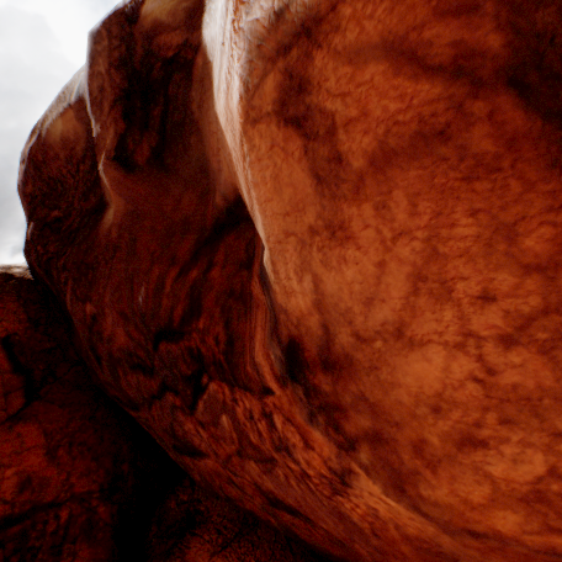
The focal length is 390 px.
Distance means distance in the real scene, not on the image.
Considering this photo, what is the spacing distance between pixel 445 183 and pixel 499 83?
2.19ft

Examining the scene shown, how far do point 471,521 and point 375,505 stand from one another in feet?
3.87

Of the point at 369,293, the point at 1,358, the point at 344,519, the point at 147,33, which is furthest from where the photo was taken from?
the point at 1,358

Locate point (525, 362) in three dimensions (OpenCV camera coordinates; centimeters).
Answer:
(173, 58, 266)

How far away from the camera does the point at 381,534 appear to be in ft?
16.3

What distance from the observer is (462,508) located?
3565mm

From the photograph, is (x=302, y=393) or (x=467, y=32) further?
(x=302, y=393)

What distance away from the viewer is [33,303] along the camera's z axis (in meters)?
12.4

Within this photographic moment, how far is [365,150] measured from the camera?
2.96 m

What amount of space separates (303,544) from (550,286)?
746 centimetres

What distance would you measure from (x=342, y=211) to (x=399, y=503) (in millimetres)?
3057

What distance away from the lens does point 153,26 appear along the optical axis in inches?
265

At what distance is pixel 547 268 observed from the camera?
238 cm

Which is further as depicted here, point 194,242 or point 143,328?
point 143,328

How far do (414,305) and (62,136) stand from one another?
10448 millimetres

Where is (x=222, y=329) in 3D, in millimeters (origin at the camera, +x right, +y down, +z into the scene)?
(-793, 672, 5651)

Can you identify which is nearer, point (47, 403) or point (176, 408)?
point (176, 408)

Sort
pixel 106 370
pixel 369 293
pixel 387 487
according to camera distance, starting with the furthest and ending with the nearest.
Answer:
pixel 106 370, pixel 387 487, pixel 369 293

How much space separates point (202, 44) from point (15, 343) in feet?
33.6

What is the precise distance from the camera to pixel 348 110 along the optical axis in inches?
118

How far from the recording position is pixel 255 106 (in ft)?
11.9

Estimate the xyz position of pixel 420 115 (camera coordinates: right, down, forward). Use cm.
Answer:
(97, -114, 260)

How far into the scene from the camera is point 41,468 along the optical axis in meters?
10.3
